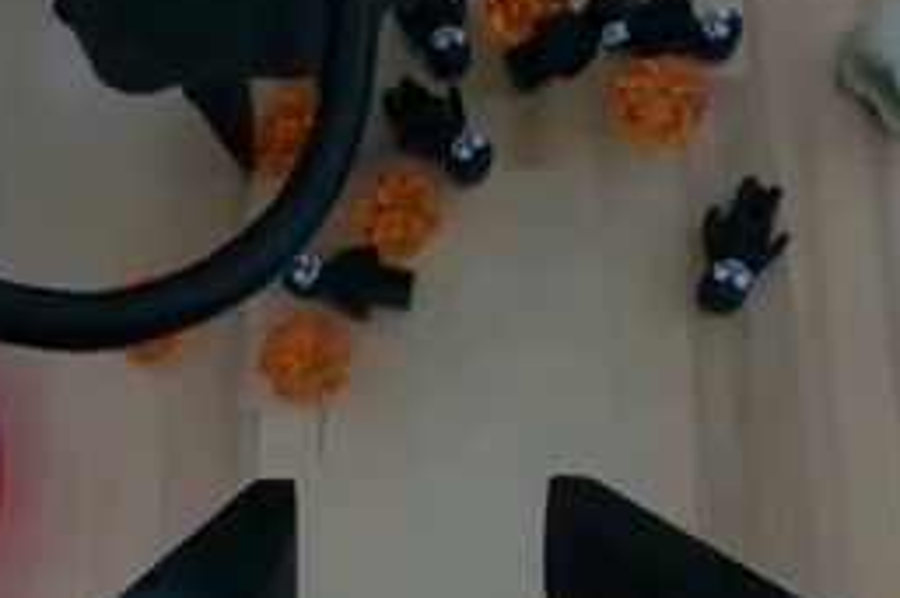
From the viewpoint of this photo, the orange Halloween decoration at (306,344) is 296 mm away.
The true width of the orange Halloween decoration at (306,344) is 22 mm.
